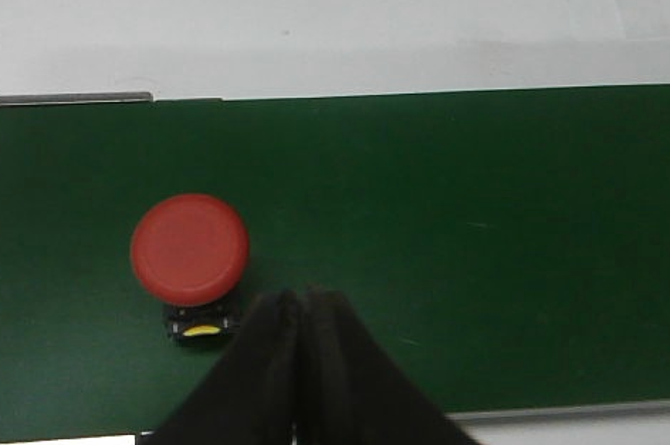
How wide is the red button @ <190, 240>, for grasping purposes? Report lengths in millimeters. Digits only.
40

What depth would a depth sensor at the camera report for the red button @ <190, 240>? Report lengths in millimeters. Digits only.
243

